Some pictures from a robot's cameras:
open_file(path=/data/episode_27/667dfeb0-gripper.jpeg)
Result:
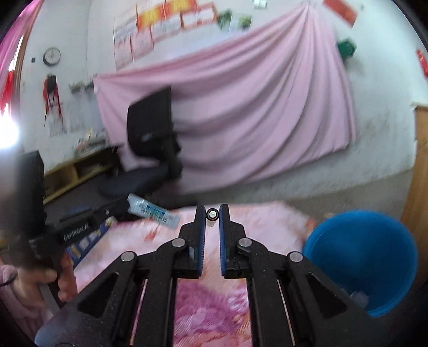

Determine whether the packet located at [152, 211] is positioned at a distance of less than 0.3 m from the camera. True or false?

True

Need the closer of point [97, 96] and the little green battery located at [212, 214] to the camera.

The little green battery located at [212, 214]

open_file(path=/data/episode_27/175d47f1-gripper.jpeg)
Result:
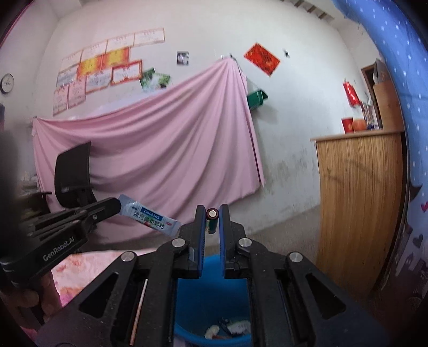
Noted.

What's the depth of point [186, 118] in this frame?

1.108 m

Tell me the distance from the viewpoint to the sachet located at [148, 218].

0.174 m

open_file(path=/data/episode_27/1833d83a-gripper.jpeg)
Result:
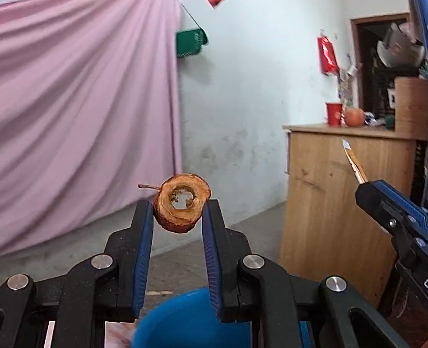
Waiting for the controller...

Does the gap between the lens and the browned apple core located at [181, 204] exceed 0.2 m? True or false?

False

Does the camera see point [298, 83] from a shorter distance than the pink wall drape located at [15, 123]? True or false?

False

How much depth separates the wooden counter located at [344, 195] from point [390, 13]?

1.908 m

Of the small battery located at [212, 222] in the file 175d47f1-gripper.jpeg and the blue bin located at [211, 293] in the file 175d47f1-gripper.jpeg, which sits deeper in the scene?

The blue bin

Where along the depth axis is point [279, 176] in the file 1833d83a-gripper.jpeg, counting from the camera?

2.132 m

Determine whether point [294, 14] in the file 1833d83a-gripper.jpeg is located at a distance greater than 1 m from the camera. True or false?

True

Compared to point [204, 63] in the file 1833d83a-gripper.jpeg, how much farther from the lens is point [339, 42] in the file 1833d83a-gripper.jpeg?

1.456 m

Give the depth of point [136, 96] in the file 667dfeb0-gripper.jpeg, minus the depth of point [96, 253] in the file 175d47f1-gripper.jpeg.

0.677 m

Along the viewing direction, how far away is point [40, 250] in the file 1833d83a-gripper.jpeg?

0.975 m

